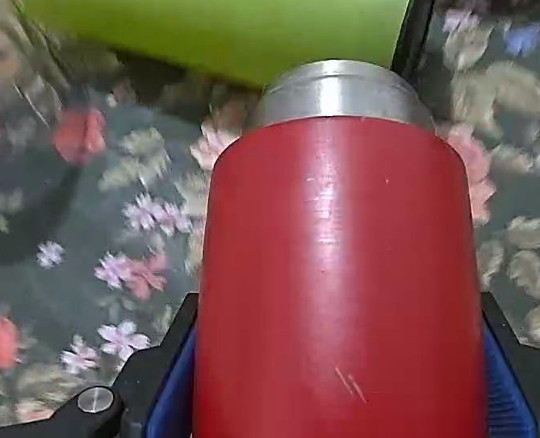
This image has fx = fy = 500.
Can you tell me whether pixel (x=77, y=81) or pixel (x=403, y=214) is closer to the camera?
A. pixel (x=403, y=214) B. pixel (x=77, y=81)

A.

checking depth order, pixel (x=254, y=290) or pixel (x=150, y=145) nearer the camera?
A. pixel (x=150, y=145) B. pixel (x=254, y=290)

B.

depth from camera for pixel (x=34, y=196)
A. 7.4 inches B. 1.9 inches C. 3.7 inches

A.

Depth ordering question: pixel (x=106, y=335) in front of pixel (x=311, y=339) relative to the camera?
A. Yes B. No

B.

